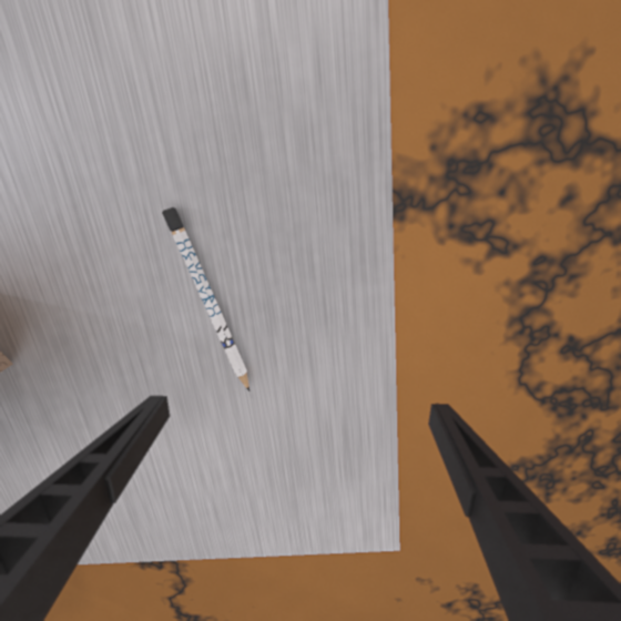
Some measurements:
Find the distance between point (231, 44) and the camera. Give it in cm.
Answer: 17.1cm
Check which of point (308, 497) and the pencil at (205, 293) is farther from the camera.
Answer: Point (308, 497)
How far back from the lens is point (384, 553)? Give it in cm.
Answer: 28.7cm
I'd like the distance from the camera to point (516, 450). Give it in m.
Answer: 0.249m
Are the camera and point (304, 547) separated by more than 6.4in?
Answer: Yes
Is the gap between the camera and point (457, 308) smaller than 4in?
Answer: No
